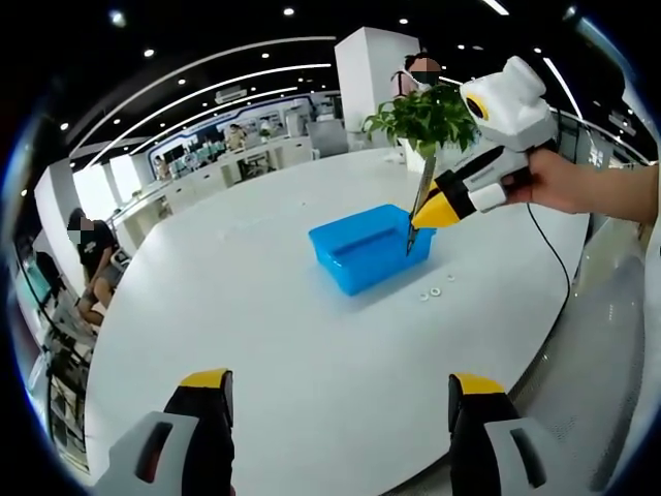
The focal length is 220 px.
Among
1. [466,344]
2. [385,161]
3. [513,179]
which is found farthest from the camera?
[385,161]

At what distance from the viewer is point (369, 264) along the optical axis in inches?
10.84

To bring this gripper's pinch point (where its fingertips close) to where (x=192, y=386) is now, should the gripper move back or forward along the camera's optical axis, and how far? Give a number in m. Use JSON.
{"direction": "back", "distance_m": 0.045}

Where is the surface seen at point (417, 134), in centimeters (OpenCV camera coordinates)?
(24.3, -42.4, 57.7)

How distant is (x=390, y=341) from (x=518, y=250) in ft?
1.062

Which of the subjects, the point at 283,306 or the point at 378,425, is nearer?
the point at 378,425

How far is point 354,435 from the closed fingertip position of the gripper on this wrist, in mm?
109

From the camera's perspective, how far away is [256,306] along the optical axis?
11.96 inches

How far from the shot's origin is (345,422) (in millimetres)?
171

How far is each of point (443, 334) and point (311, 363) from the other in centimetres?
15.8

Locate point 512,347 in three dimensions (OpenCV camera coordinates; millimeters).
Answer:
(208, 98, 192)

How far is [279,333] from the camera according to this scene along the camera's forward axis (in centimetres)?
26.3

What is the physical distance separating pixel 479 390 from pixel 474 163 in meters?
0.197

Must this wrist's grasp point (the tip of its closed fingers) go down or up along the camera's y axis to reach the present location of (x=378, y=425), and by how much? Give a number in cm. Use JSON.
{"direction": "down", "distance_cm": 9.1}

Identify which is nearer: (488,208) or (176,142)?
(488,208)

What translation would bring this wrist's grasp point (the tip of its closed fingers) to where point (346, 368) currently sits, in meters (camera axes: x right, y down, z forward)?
(0.001, 0.051, 0.102)

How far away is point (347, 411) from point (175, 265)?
52.1 cm

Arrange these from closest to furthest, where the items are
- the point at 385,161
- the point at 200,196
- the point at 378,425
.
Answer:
the point at 378,425, the point at 385,161, the point at 200,196

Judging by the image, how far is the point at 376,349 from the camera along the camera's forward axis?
0.231 m

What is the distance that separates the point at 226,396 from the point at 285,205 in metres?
0.574

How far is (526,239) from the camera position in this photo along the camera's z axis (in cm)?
34.5

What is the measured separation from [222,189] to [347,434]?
8.464ft

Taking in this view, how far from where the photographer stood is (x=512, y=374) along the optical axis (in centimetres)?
16.7

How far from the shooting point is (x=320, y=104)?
4.520 metres

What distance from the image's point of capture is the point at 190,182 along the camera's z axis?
1866 mm

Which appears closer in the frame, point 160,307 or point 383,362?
point 383,362

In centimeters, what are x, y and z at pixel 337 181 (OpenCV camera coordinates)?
(-1.7, -28.8, 69.4)
